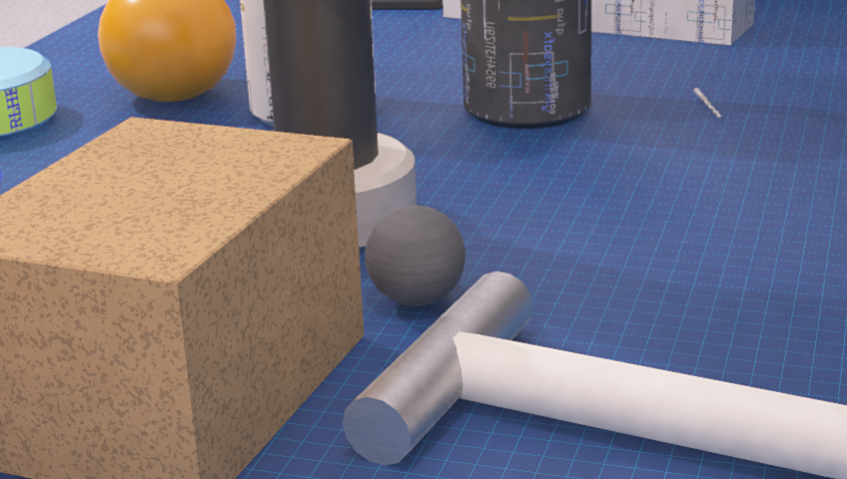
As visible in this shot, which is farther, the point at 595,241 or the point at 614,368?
the point at 595,241

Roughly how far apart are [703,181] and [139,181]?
0.324 m

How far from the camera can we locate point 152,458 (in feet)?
1.622

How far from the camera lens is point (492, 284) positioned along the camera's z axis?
23.21 inches

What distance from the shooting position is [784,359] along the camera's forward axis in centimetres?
57.9

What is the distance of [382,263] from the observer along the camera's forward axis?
614 millimetres

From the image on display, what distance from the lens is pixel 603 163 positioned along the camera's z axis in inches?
30.73

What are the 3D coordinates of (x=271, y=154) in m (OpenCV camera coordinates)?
(-0.058, -0.032, 0.562)

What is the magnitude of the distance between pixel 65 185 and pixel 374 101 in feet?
0.627

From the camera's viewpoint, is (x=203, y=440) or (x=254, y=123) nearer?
(x=203, y=440)

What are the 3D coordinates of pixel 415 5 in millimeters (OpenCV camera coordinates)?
(-6, -170, 1073)

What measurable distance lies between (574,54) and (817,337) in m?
0.279

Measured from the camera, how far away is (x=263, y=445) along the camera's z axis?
1.746ft

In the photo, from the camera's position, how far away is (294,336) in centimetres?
54.6

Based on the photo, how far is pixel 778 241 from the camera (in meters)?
0.680

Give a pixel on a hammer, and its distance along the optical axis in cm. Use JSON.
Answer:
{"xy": [580, 393], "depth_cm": 52.4}

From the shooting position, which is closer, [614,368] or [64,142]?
[614,368]

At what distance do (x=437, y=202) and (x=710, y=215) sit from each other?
0.134 m
